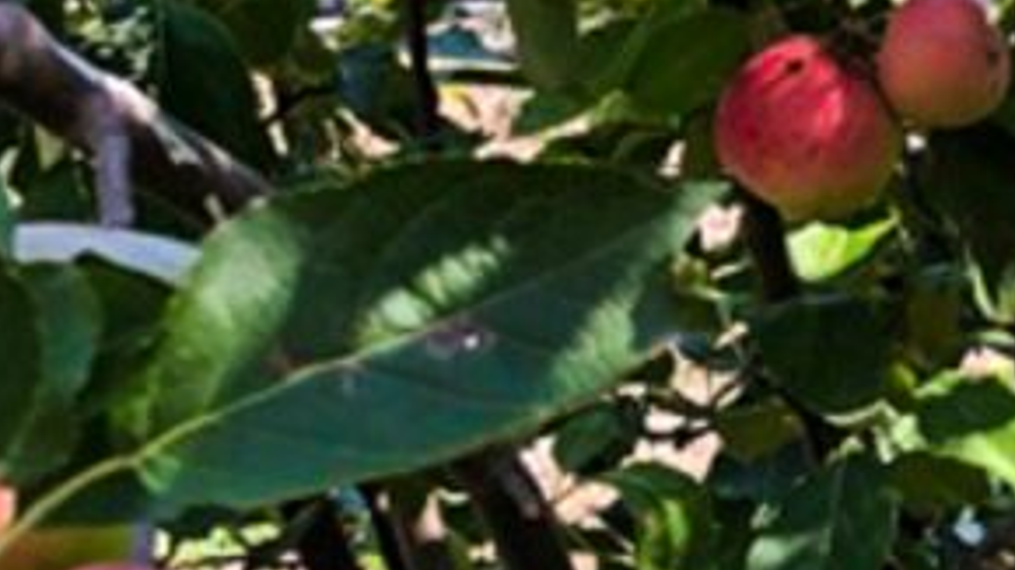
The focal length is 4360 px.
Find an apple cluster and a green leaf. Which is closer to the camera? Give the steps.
Apple cluster: at (817, 82), depth ≈ 124.6 cm
Green leaf: at (400, 323), depth ≈ 74.7 cm
Comparison: 74.7 < 124.6
Answer: green leaf
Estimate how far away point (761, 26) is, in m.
1.268
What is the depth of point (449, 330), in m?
0.747
